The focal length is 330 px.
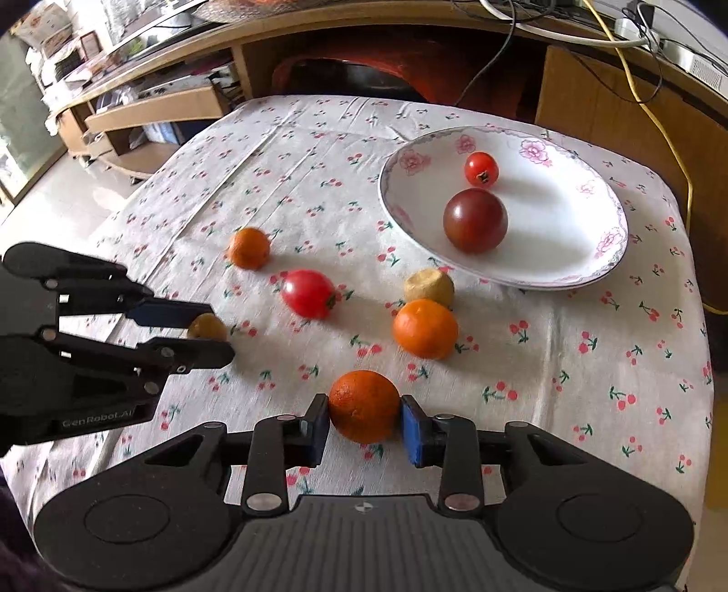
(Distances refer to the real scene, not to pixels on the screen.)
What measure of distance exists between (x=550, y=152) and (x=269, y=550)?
1.035ft

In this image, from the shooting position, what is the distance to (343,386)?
14.5 cm

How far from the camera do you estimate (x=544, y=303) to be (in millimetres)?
191

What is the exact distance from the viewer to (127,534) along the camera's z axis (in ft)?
0.12

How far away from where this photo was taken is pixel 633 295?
18.3 cm

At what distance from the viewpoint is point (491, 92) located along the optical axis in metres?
0.39

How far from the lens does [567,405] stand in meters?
0.16

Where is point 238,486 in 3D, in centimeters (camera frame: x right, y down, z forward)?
(-6.5, 8.5, 15.1)

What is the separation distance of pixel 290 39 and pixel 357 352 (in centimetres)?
50.6

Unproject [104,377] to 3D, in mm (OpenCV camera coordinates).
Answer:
(-106, 23, 106)

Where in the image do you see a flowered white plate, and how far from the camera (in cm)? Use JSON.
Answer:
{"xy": [569, 255], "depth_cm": 19.8}

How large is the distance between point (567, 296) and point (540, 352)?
48 millimetres

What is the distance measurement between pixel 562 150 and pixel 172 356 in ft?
1.05

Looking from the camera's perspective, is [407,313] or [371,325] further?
[371,325]

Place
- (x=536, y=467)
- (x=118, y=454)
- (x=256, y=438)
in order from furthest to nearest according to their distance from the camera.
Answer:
(x=118, y=454)
(x=256, y=438)
(x=536, y=467)

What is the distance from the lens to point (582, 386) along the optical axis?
160 millimetres

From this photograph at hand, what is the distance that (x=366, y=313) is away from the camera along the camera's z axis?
0.20 metres

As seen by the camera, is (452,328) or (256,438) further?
(452,328)
